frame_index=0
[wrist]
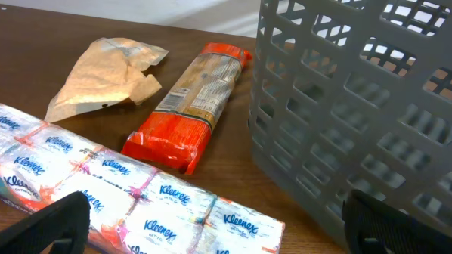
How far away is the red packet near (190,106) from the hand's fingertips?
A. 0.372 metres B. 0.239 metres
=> B
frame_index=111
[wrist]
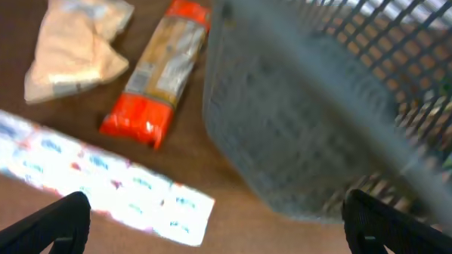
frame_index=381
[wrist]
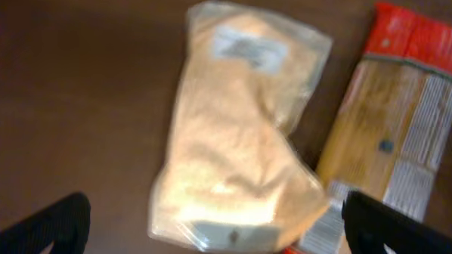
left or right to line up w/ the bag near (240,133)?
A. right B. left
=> A
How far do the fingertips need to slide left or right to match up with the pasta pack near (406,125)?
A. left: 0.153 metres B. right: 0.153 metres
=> B
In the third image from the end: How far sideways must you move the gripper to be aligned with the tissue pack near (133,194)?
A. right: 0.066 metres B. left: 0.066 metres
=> B
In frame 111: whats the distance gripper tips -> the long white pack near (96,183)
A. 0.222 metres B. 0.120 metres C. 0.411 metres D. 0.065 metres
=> A
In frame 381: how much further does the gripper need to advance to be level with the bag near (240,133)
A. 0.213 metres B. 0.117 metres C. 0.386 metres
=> B
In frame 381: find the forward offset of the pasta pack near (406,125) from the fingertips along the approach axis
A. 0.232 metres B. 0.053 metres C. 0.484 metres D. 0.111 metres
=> D
